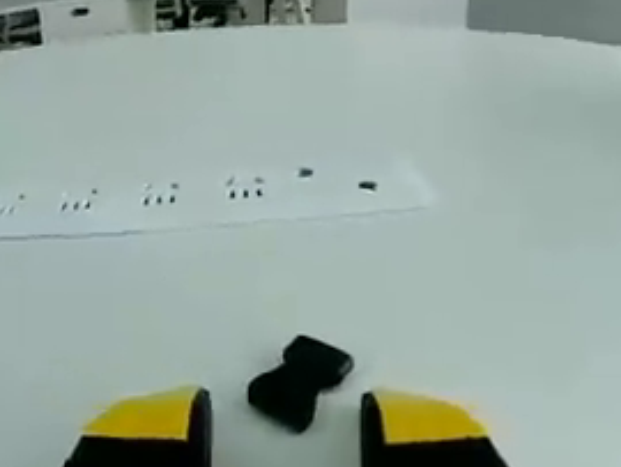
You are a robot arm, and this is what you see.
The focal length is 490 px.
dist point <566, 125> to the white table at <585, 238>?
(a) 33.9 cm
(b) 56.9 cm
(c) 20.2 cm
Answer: c
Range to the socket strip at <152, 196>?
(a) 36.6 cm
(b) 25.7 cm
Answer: b
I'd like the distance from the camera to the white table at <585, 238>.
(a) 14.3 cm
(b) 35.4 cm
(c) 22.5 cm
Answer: c
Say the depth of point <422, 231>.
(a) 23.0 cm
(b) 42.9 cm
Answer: a
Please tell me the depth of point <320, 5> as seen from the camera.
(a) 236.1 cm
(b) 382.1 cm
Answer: a
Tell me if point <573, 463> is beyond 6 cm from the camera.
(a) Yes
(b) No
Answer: a
